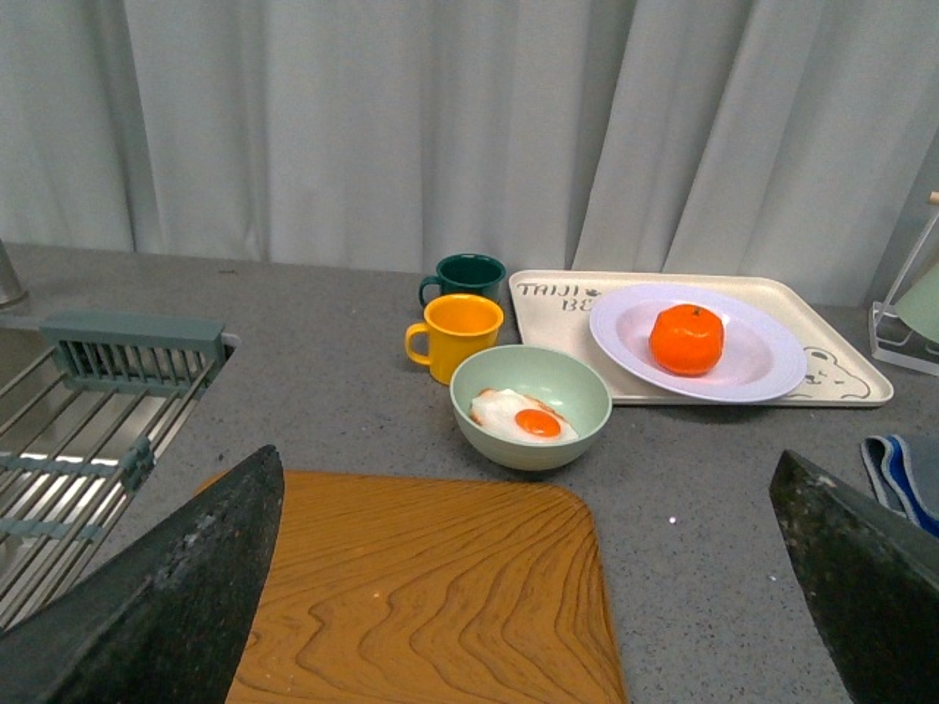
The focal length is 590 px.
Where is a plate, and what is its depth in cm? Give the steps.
Location: (760, 367)
Opposite edges: (592, 307), (802, 378)
Size in the image = √((802 - 592)² + (378 - 307)²) = 222 px
True size ≈ 22.6 cm
Depth = focal length × true size / size in the image = 590 × 22.6 / 222 = 60.1 cm
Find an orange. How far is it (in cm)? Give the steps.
Location: (685, 341)
Opposite edges: (653, 329), (721, 351)
Size in the image = √((721 - 653)² + (351 - 329)²) = 71 px
True size ≈ 6.9 cm
Depth = focal length × true size / size in the image = 590 × 6.9 / 71 = 57.3 cm
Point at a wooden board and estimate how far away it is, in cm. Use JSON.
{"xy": [415, 590], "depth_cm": 37.2}
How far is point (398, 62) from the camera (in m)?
0.639
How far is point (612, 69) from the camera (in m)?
0.643
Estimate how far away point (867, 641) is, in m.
0.078
